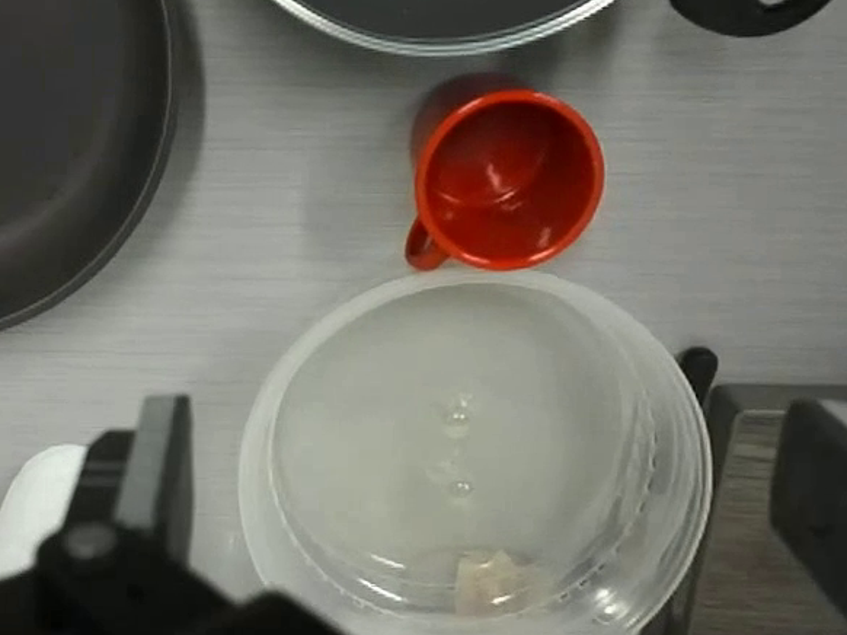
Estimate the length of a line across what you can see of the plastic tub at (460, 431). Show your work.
Actual span ≈ 27.5 cm
Edges: (237, 473), (710, 477)
Apparent span = √((710 - 237)² + (477 - 473)²) = 473 px
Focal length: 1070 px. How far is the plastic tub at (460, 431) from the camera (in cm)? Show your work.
Depth = focal length × actual span / apparent span = 1070 × 27.5 / 473 = 62.2 cm
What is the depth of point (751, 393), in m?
0.65
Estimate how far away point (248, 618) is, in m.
0.09
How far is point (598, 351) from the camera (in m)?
0.60
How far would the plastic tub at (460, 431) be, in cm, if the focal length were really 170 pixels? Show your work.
Depth = focal length × actual span / apparent span = 170 × 27.5 / 473 = 9.9 cm
